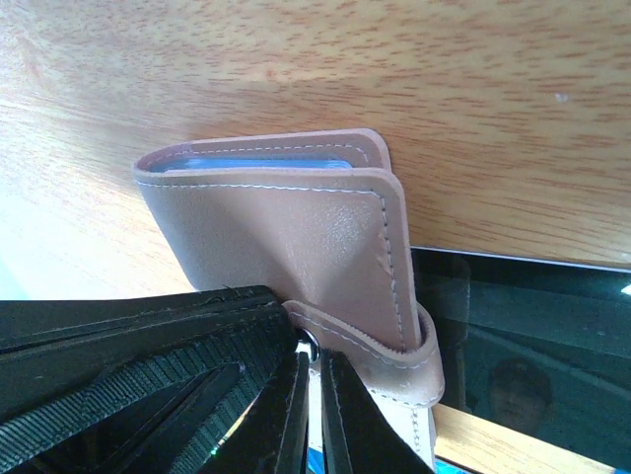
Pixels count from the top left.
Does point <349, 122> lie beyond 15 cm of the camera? no
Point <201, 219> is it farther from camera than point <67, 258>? no
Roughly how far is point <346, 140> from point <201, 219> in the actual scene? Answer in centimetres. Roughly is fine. ~4 cm
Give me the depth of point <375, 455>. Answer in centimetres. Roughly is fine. ~5 cm
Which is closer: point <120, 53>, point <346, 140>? point <346, 140>
